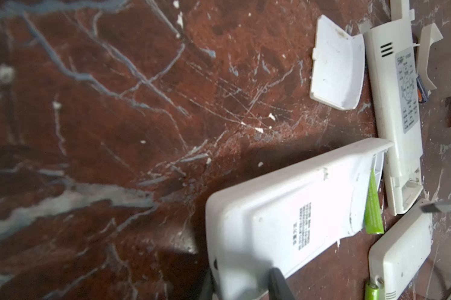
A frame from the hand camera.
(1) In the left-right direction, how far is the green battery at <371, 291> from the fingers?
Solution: right: 4.6 inches
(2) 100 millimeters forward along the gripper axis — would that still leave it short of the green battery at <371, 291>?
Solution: no
